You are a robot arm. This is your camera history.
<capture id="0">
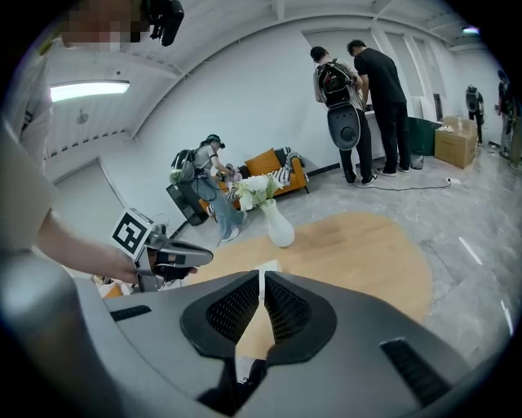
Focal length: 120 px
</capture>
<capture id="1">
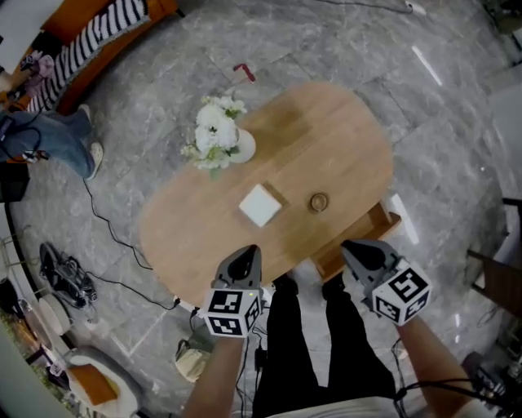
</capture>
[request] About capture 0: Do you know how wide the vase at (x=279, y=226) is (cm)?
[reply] 7.7
